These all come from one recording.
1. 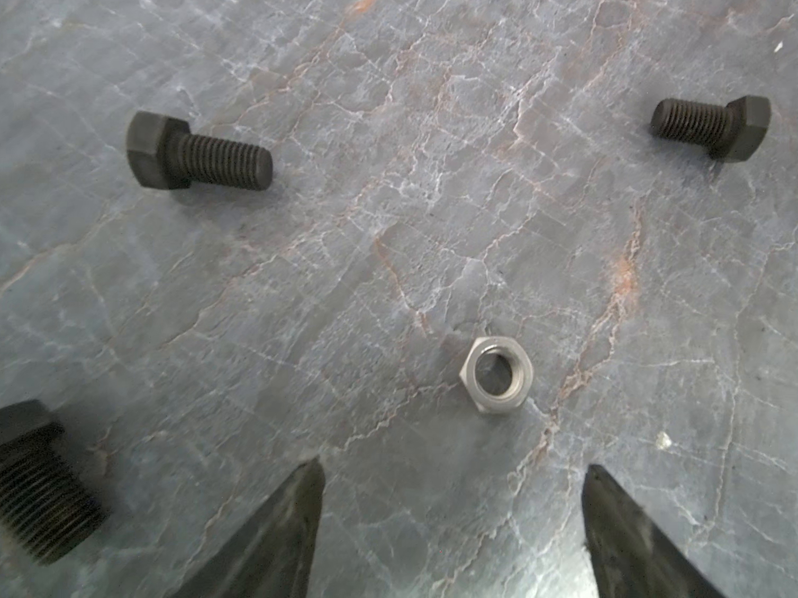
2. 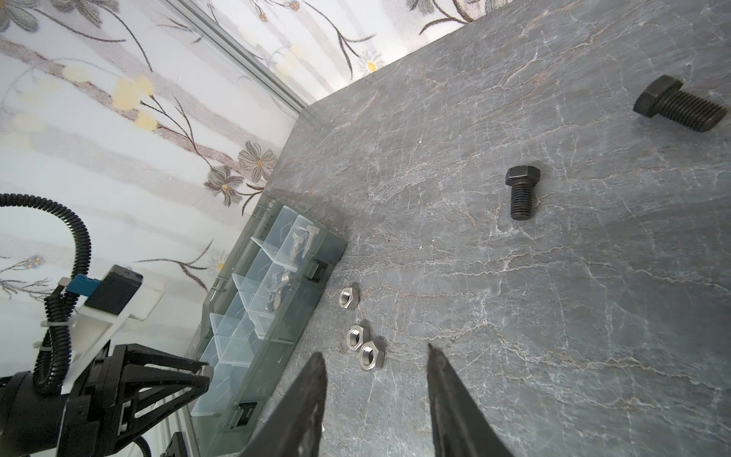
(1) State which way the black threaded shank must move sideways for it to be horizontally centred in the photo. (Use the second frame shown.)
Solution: left
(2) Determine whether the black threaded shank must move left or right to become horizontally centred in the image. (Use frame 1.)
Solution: right
